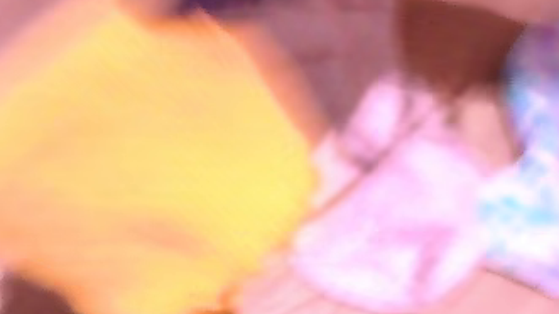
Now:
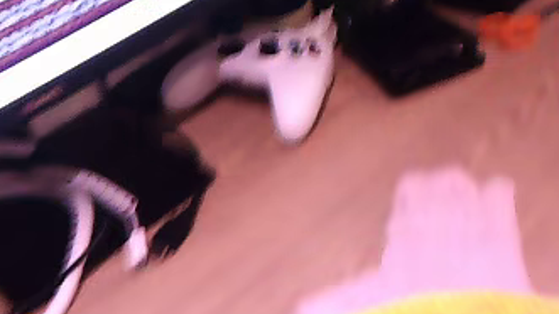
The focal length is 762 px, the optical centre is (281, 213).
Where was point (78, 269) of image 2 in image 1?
out of view
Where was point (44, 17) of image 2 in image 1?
out of view
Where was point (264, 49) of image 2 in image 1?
out of view
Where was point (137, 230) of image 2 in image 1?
out of view
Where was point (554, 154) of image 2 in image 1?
out of view
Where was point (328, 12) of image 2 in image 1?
out of view
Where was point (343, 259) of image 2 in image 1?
out of view
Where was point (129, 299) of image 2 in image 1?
out of view
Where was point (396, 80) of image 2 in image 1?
out of view
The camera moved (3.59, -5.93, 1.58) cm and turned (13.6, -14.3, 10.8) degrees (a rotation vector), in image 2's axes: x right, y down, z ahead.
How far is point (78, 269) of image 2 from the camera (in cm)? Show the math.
Same point in image 1: out of view, so can't triangulate
Estimated depth ≈ 53.3 cm
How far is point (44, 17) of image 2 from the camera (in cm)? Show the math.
Same point in image 1: out of view, so can't triangulate
Estimated depth ≈ 49.8 cm
